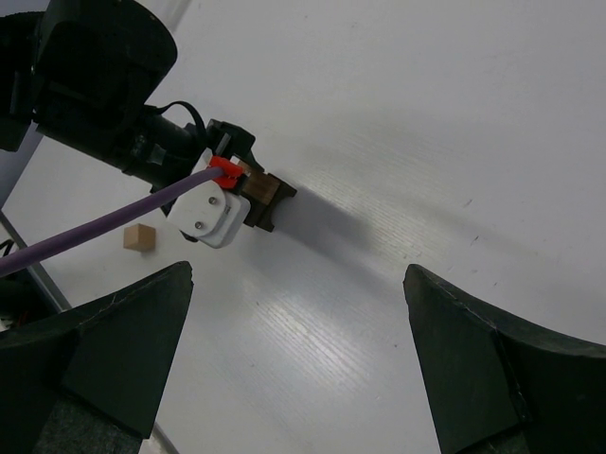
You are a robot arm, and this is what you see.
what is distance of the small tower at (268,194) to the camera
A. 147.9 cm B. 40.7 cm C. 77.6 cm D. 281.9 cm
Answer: B
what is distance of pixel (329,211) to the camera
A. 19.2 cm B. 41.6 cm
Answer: B
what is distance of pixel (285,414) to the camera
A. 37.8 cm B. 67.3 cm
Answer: A
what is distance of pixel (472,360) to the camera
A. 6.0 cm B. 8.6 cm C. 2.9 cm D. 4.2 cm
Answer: B
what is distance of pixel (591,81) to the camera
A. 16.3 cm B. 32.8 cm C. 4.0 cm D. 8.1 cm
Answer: B
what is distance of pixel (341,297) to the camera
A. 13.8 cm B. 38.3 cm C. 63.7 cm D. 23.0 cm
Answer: B
